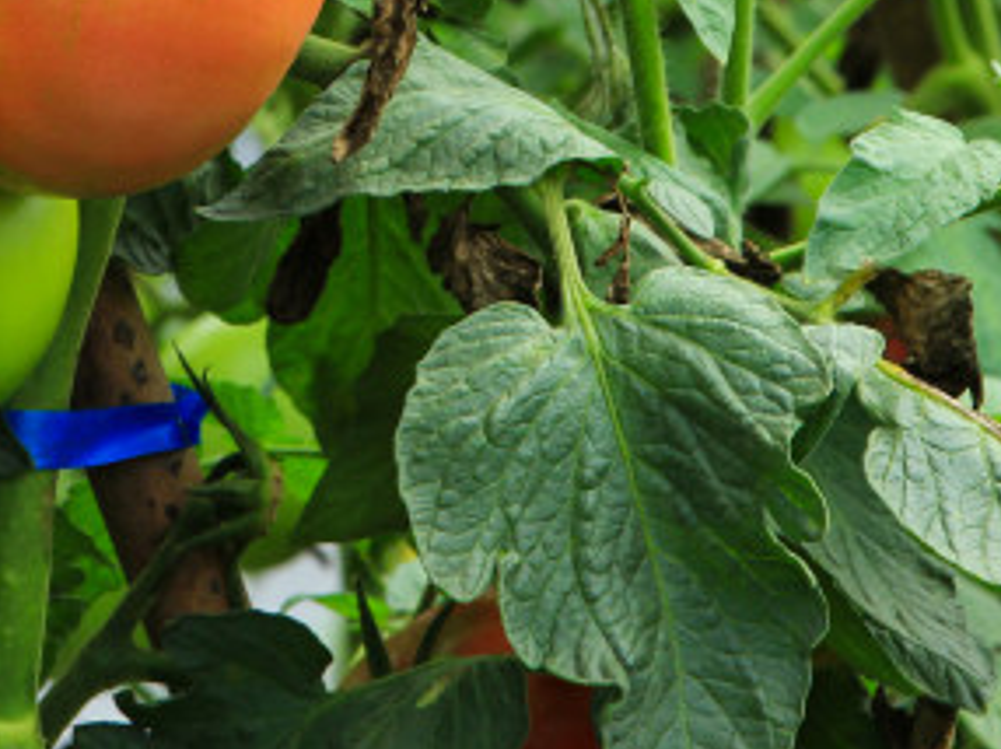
> How far is the green leaf seen at [414, 141] from where the picture was taken? Round it. Say it as you would aloud.
Sixty-eight centimetres.
> Distance of the spot at [502, 446] from the lens? Round it. Say it as you would aloud.
Sixty-five centimetres.
> Compute the depth of the spot at [516, 505] in camera coordinates. Round it. Say it as you would aloud.
Sixty-five centimetres.
> Compute the depth of the spot at [621, 551] in camera coordinates. Round it. Say it as you would aloud.
Sixty-five centimetres.
> How distant is the spot at [939, 502] from the green leaf seen at [414, 141]? Round it. Say it as you would aloud.
Eleven centimetres.
> depth from camera for the spot at [939, 502]
Round it. Say it as you would aloud.
Sixty-nine centimetres.
> Give an estimate of the distance between the spot at [621, 551] and the spot at [516, 505]. Round it. Say it as you would aloud.
Two centimetres.
